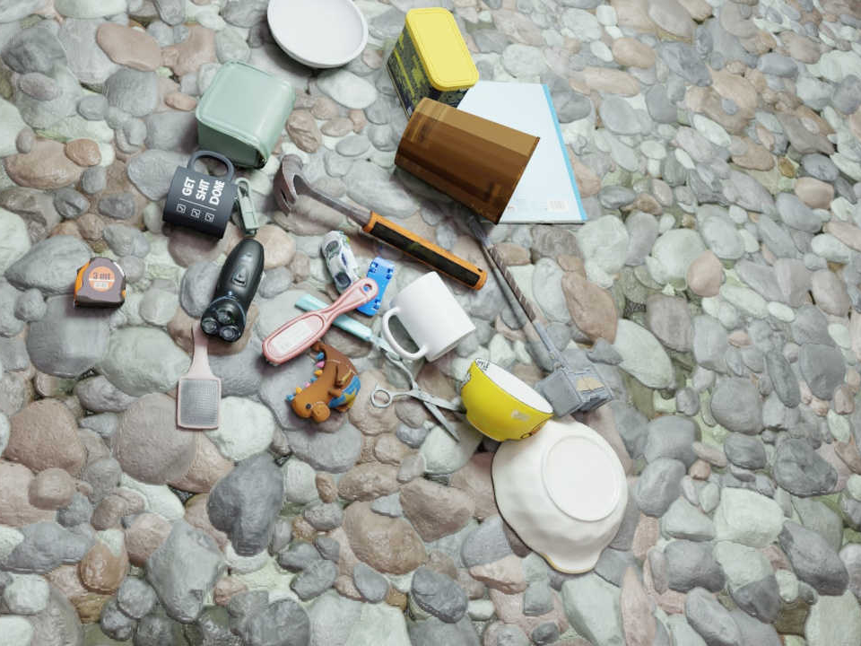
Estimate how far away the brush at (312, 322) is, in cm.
102.1
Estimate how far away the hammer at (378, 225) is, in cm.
108.4
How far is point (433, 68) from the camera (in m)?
1.162
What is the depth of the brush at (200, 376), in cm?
96.8
